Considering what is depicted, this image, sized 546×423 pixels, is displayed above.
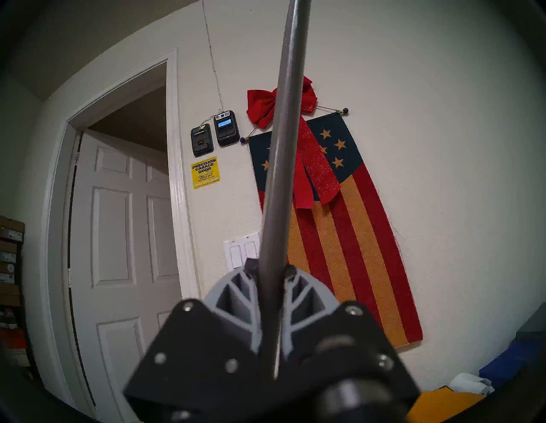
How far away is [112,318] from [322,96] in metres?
0.318

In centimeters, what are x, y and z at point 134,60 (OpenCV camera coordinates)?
(-22.4, -24.6, 28.4)

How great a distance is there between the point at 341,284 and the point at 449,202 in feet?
0.371

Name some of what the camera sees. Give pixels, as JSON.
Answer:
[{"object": "grey shoehorn", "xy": [283, 147]}]

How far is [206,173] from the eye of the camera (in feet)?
0.674

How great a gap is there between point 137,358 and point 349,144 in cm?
30.1

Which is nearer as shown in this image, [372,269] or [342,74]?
[372,269]

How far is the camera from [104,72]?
29.5 centimetres

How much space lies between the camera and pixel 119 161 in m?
0.269

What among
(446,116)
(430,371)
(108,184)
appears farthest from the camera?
(108,184)

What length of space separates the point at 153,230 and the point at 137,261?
4.9 cm

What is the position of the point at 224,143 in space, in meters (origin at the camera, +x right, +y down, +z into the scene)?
(-0.047, -0.067, 0.205)

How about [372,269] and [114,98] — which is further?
[114,98]

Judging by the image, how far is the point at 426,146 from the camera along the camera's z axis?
6.71 inches

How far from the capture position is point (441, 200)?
0.156m

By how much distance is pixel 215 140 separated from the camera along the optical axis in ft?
0.698

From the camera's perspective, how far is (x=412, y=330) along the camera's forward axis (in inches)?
5.22

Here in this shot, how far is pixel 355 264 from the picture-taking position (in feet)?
0.502
